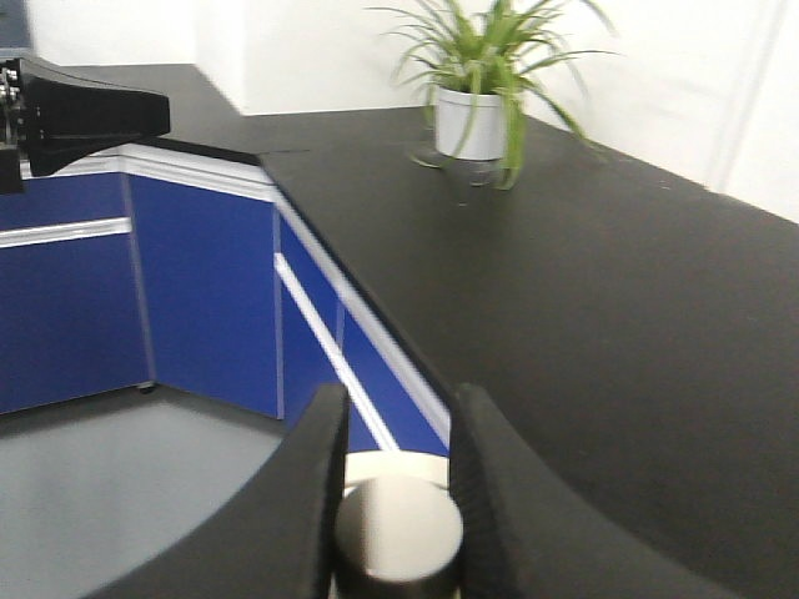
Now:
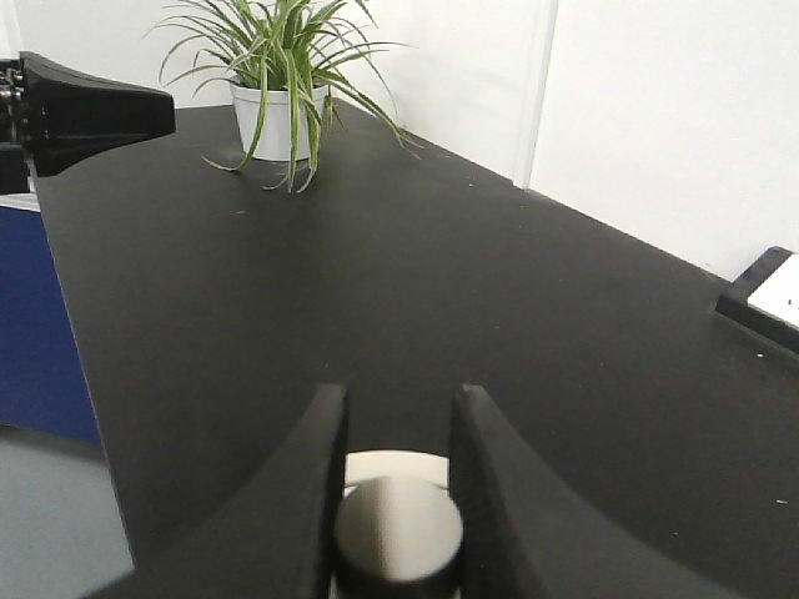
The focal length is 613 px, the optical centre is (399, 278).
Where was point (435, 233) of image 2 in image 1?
[653, 232]
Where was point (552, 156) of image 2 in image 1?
[757, 163]
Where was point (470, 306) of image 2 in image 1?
[720, 299]
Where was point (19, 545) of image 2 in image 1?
[210, 499]
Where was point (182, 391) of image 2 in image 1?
[497, 355]
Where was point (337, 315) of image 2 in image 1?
[599, 300]
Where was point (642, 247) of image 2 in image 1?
out of view
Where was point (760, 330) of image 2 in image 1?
out of view
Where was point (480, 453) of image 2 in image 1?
on the gripper
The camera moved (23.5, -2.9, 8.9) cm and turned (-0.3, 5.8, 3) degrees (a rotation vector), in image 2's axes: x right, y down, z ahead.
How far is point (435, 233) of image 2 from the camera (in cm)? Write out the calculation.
Match in image 1: (653, 232)
Lens distortion: small
With the camera's turn undone = (653, 232) rotated by (0.3, -5.8, -3) degrees = (580, 219)
Disparity in x = 580 - 435 = 145 px
Pixels from centre = 580 - 399 = 181 px
Depth = (focal length × move right - pixels from centre × move ahead) / disparity = (613 × 23.5 - 181 × 8.9) / 145 = (14405.5 - 1610.9) / 145 = 12794.6 / 145 = 88.2 cm
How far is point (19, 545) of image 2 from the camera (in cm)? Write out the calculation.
Match in image 1: (210, 499)
Lens distortion: small
With the camera's turn undone = (210, 499) rotated by (0.3, -5.8, -3) degrees = (152, 515)
Disparity in x = 152 - 19 = 133 px
Pixels from centre = 152 - 399 = -247 px
Depth = (focal length × move right - pixels from centre × move ahead) / disparity = (613 × 23.5 - (-247) × 8.9) / 133 = (14405.5 - (-2198.3)) / 133 = 16603.8 / 133 = 124.8 cm
